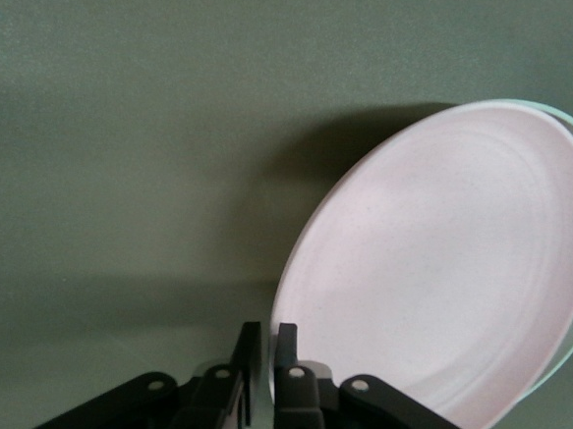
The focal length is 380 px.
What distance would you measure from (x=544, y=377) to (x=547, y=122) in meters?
0.160

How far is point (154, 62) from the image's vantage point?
15.8 cm

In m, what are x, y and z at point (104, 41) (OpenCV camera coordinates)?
(-0.072, -0.069, 0.152)

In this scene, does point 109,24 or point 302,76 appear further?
point 302,76

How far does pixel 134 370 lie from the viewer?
7.71 inches

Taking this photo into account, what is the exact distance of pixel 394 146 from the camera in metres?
0.159

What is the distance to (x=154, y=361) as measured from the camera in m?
0.197

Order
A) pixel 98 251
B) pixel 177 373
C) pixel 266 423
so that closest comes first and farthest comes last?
pixel 98 251, pixel 177 373, pixel 266 423

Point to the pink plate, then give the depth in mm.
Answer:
[446,272], 192 mm

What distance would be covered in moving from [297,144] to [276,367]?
10.0 cm

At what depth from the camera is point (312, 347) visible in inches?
6.92

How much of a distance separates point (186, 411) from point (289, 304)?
0.242 feet

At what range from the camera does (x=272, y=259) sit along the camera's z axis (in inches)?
7.66

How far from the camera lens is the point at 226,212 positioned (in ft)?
0.600

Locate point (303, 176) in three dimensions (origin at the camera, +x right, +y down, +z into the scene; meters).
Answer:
(0.008, -0.019, 0.185)

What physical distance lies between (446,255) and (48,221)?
7.34 inches

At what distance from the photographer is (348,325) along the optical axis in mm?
182

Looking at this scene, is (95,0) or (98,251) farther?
(98,251)
